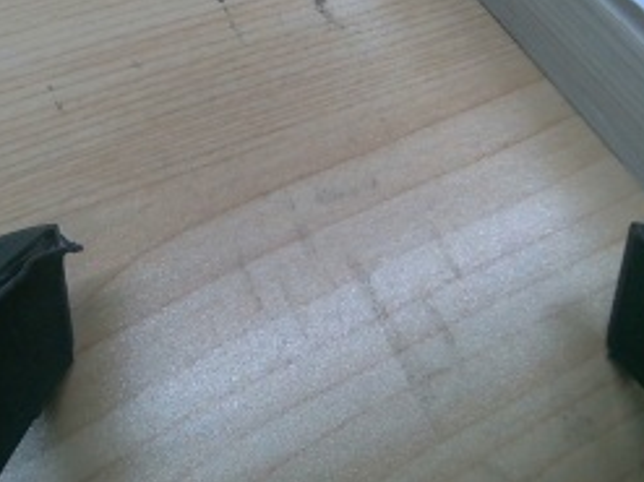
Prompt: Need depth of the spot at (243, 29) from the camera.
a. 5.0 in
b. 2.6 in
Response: a.

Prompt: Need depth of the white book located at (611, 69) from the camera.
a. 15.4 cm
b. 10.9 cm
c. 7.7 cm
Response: b.

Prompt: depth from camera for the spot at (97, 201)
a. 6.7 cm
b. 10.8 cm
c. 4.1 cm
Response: b.

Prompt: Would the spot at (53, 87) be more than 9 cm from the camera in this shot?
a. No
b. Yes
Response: b.

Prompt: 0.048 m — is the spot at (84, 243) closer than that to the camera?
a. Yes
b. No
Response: b.

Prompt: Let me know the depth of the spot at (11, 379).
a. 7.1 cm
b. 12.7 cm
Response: a.

